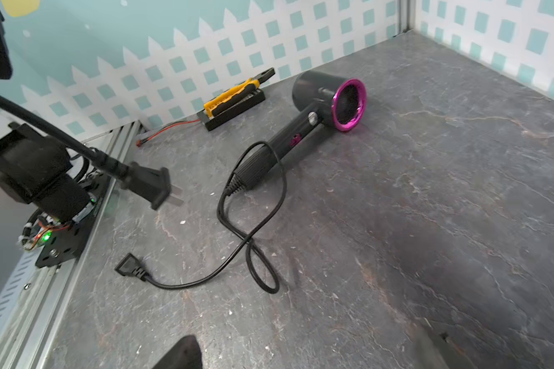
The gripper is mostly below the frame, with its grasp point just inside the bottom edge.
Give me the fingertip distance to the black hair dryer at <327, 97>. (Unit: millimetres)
385 mm.

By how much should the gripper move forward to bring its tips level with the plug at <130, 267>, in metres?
0.224 m.

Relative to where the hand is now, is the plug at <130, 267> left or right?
Left.

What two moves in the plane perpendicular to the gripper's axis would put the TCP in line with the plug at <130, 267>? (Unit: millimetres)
Left: 224 mm / down: 150 mm.

